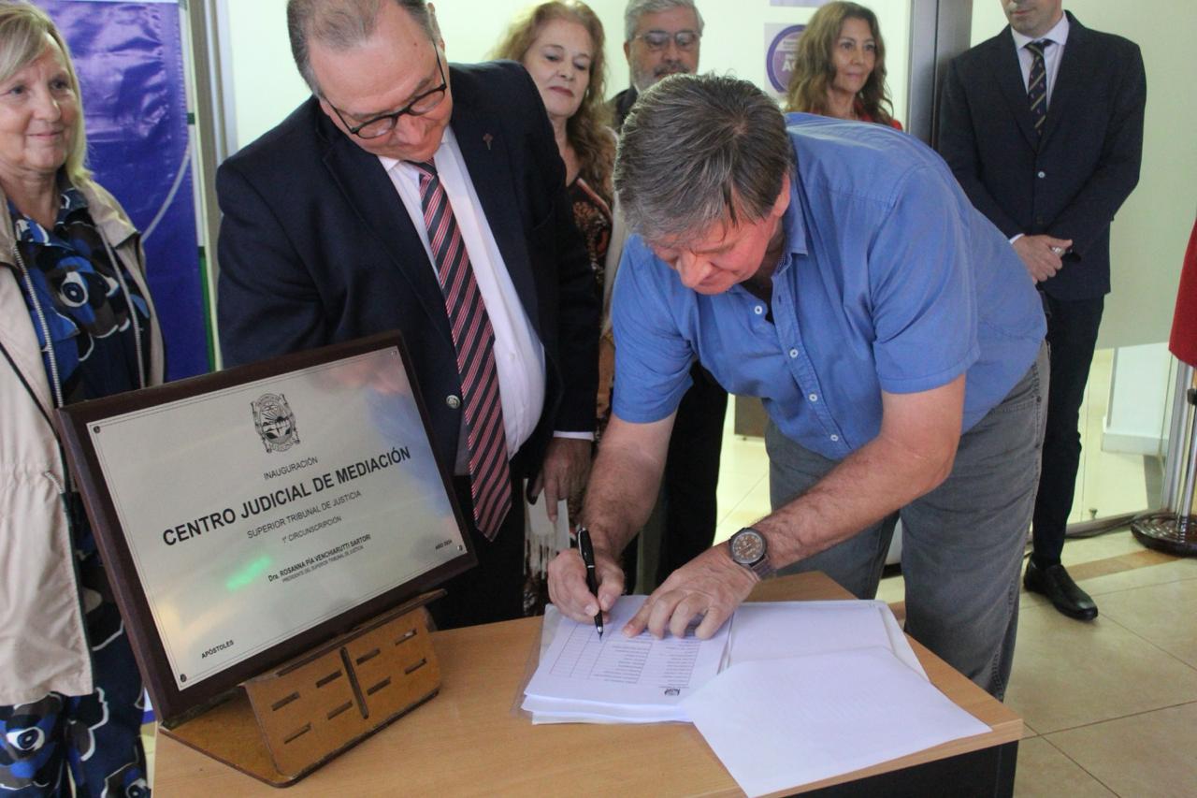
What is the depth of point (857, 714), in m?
1.110
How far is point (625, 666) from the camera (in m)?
1.225
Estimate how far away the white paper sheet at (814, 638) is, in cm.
131.1
